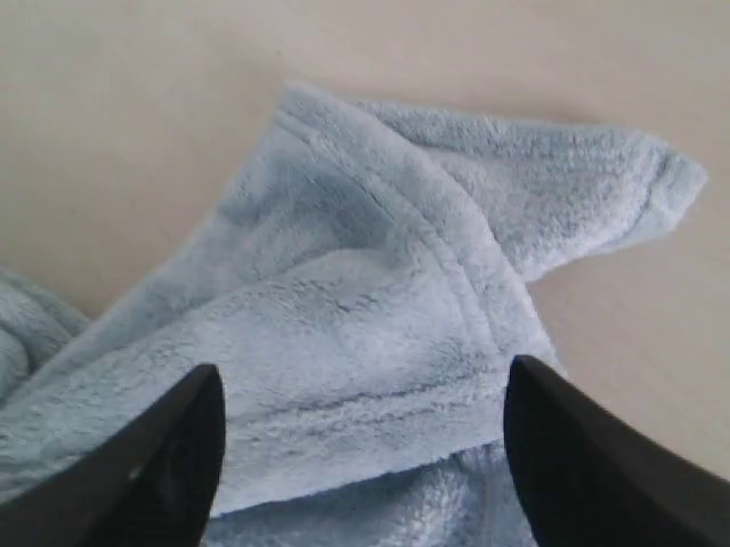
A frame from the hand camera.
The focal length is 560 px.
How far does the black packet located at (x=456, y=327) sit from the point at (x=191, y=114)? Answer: There isn't a black packet in this view.
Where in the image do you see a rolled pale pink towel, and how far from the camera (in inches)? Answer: This photo doesn't show any rolled pale pink towel.
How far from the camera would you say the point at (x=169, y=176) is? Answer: About 10.9 inches from the camera.
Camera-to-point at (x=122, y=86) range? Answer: Close to 12.4 inches.
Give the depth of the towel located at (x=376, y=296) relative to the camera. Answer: About 7.0 inches.
